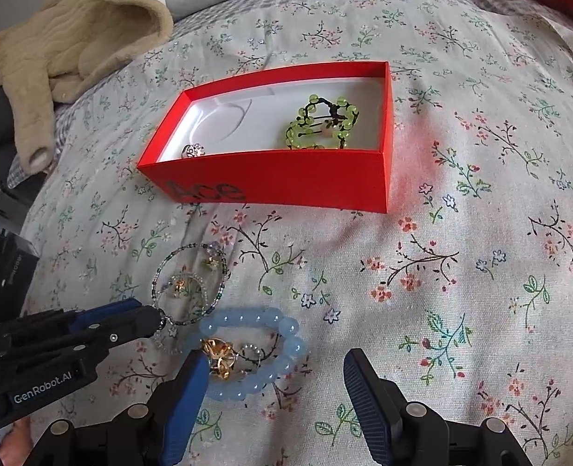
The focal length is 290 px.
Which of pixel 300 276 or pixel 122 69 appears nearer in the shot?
pixel 300 276

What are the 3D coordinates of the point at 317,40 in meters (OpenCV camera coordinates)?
(0.043, -0.263, 0.322)

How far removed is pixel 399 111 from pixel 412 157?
5.4cm

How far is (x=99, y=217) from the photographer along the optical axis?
0.27m

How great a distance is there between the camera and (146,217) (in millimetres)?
254

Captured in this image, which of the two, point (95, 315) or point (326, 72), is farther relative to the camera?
point (326, 72)

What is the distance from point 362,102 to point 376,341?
0.479 feet

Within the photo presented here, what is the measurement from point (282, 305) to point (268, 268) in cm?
2.7

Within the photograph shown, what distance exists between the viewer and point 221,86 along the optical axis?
8.62 inches

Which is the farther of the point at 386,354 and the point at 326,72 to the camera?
the point at 326,72

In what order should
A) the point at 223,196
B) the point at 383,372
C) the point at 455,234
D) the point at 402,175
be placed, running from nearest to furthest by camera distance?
1. the point at 383,372
2. the point at 455,234
3. the point at 402,175
4. the point at 223,196

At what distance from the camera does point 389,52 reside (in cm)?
27.9

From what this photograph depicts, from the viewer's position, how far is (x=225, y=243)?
19.7 centimetres

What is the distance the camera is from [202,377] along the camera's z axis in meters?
0.10

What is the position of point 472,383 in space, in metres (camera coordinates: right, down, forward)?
(0.101, 0.074, 0.113)

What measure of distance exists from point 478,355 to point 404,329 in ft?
0.15

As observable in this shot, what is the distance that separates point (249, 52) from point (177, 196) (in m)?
0.26

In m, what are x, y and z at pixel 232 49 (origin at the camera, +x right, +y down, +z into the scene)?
(-0.075, -0.274, 0.355)

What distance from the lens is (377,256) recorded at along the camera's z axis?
15.9 centimetres

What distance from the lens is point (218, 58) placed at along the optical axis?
1.211ft

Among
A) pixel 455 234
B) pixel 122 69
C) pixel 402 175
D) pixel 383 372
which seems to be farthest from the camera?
pixel 122 69

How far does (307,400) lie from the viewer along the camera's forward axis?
0.434ft

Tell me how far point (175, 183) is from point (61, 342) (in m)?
0.14
